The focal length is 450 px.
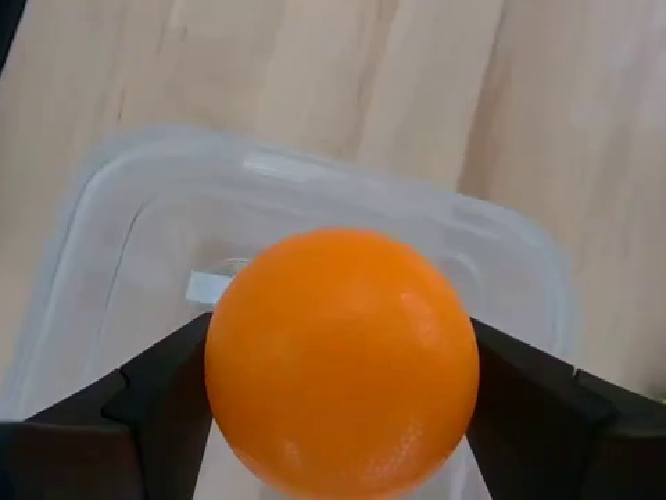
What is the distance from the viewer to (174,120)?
0.602ft

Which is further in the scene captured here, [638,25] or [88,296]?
[638,25]

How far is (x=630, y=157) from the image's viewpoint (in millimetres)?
218

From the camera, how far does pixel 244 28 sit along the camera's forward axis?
0.629 ft

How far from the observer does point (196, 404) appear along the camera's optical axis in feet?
0.265

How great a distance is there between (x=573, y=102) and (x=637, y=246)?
0.072 meters

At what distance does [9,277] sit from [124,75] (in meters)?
0.094

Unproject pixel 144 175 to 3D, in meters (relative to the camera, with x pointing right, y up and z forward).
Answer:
(-0.078, 0.031, 0.179)

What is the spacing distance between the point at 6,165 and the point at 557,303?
0.787 ft

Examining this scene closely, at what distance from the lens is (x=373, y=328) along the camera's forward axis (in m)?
0.076

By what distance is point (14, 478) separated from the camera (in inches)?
1.36

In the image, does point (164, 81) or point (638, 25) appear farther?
point (638, 25)

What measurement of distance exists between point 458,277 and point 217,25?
150 millimetres

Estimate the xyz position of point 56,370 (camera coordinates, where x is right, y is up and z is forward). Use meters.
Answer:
(-0.109, -0.047, 0.168)

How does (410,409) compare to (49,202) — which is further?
(49,202)

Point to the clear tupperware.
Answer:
(133, 209)

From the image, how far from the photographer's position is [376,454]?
0.075 meters

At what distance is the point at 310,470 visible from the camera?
7.5 centimetres

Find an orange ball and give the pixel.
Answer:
(340, 363)
